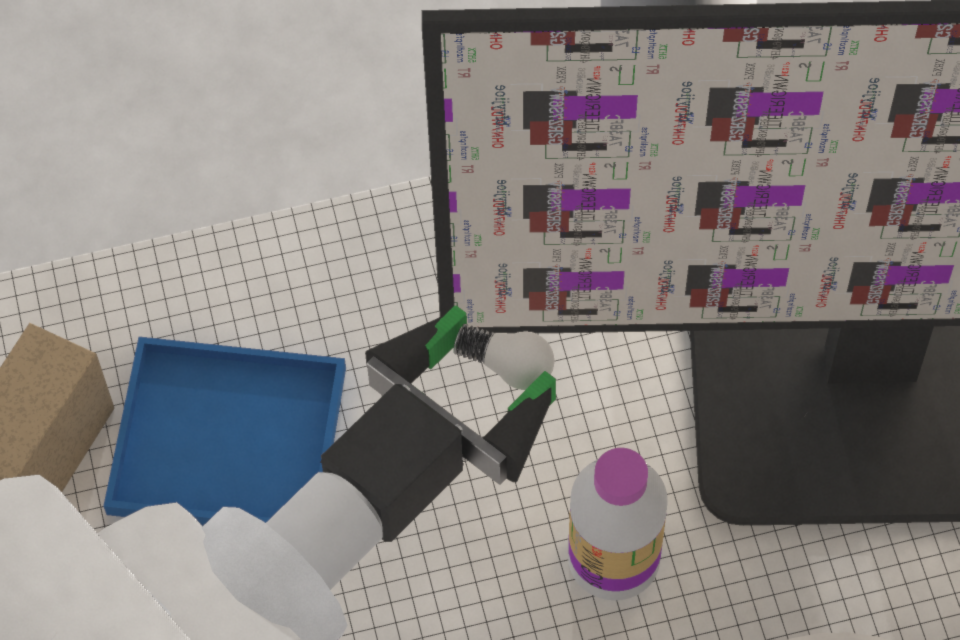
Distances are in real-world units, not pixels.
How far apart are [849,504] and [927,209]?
245 mm

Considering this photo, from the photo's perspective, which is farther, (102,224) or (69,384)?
(102,224)

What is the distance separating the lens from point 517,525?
1.556 metres

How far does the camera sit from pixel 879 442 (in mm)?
1567

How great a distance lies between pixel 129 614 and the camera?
1103 millimetres

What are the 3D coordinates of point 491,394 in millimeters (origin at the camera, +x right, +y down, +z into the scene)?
(7, 46, 1597)

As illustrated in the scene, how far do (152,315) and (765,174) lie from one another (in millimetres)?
463

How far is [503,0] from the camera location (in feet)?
8.838

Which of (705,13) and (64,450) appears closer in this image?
(705,13)

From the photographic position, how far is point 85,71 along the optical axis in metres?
2.661

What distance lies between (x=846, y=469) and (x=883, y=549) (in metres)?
0.053

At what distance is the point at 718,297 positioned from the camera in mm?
1460

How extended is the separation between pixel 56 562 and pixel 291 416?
0.488 metres

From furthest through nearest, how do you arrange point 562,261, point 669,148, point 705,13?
point 562,261, point 669,148, point 705,13

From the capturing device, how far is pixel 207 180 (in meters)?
2.599

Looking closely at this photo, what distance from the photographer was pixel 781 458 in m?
1.563

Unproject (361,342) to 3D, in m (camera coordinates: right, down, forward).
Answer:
(-0.075, 0.014, 1.614)
